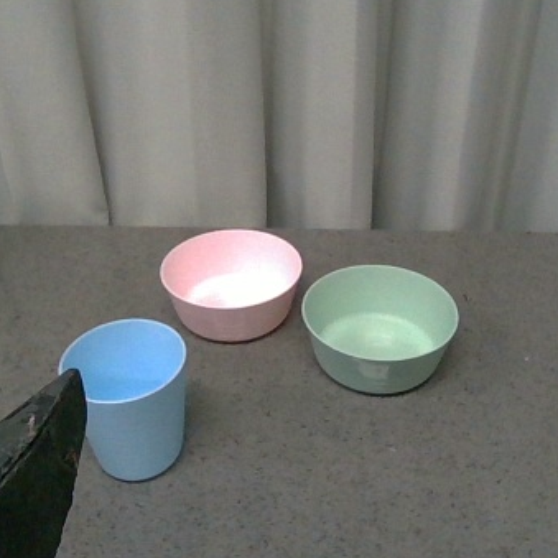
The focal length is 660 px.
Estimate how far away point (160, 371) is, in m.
0.446
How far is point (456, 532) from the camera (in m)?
0.389
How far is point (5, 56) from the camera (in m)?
0.593
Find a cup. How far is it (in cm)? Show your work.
Position in the image: (130, 359)
Edge pixels: (107, 322), (167, 467)
Span in the image = √((167 − 107)² + (467 − 322)²) = 157 px
Real span ≈ 10.1 cm
Distance = focal length × real span ÷ span in the image = 660 × 10.1 ÷ 157 = 42.5 cm
